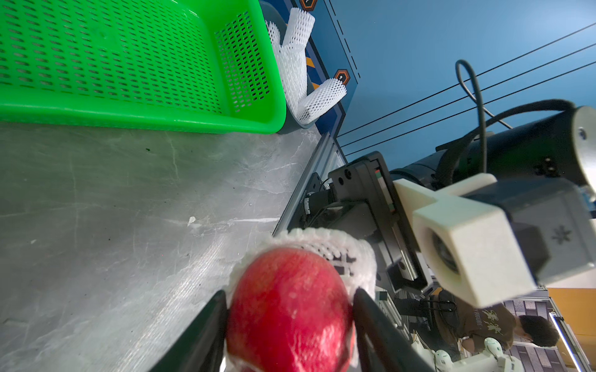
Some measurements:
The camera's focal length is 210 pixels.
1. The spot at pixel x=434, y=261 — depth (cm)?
9.9 centimeters
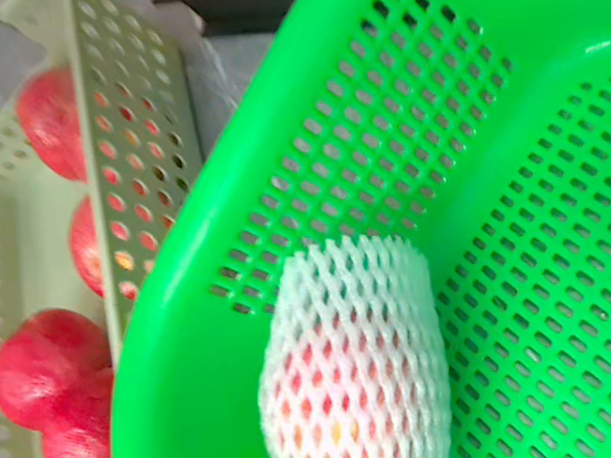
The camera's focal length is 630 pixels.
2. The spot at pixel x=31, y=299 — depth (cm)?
49.7 centimeters
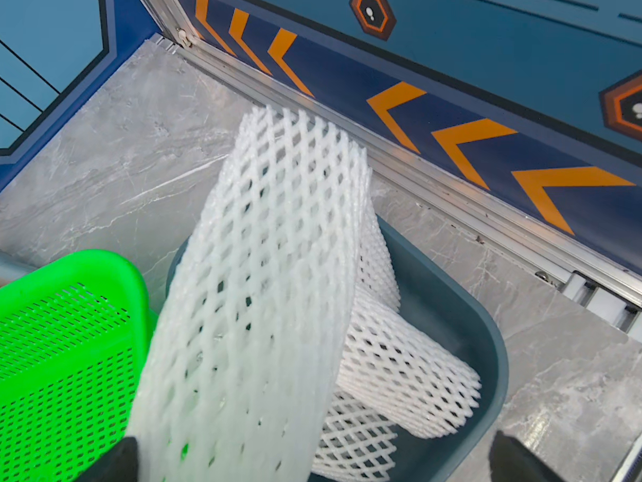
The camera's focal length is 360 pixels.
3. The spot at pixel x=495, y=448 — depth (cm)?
9.4 centimeters
